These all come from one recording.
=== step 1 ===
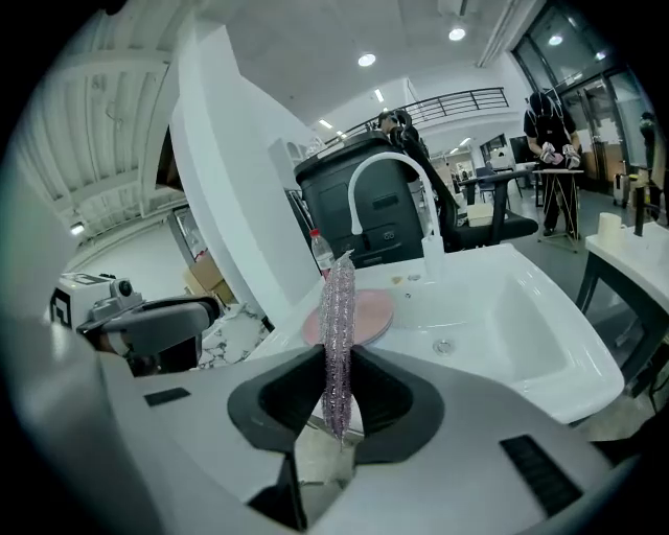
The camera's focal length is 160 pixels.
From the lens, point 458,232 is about 27.2 inches away.
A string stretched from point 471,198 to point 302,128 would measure 120.0 inches.
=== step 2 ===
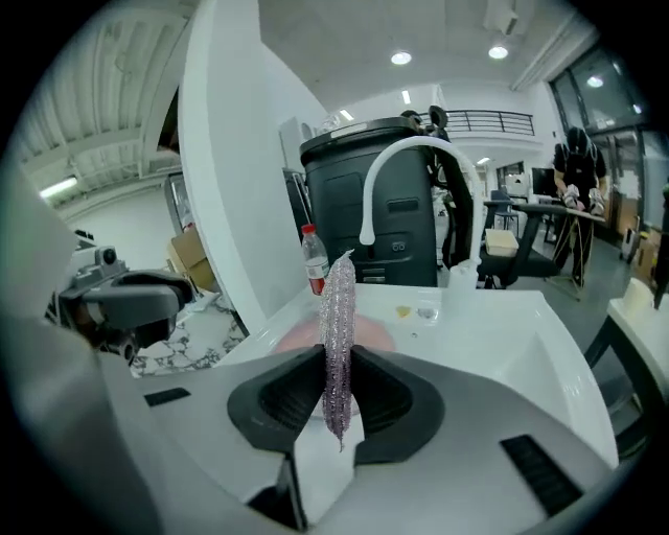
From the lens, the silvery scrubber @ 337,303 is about 4.2 inches away.
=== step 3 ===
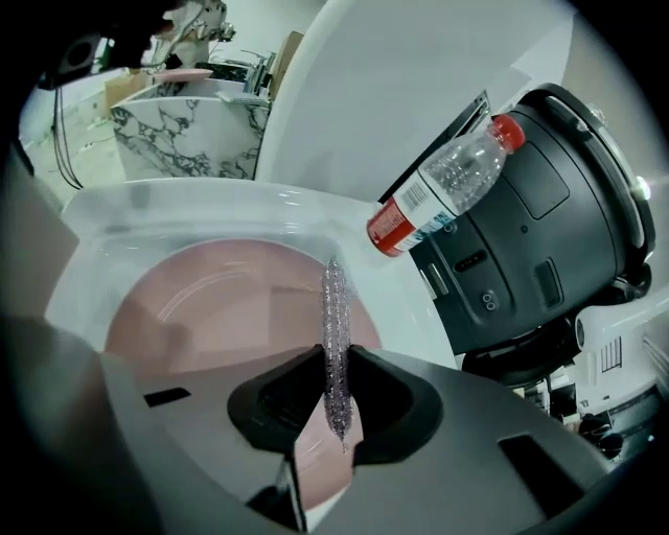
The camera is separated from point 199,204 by 5.2 inches.
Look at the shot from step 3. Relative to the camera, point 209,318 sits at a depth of 4.5 inches.
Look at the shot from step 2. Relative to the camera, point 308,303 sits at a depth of 18.5 inches.
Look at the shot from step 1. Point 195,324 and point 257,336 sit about 29.3 inches from each other.
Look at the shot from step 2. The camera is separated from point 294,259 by 21.8 inches.
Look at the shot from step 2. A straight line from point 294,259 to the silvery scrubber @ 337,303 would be 18.7 inches long.
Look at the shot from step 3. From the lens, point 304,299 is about 6.6 inches away.
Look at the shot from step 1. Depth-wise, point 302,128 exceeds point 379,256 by 60.4 inches.
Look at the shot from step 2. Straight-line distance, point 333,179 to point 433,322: 24.0 inches.
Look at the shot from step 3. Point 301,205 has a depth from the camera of 8.1 inches.
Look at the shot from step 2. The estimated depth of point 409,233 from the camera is 23.4 inches.
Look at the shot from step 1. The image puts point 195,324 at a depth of 3.9 inches.
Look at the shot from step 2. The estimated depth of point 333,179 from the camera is 23.4 inches.
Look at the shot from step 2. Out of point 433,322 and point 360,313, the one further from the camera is point 360,313.
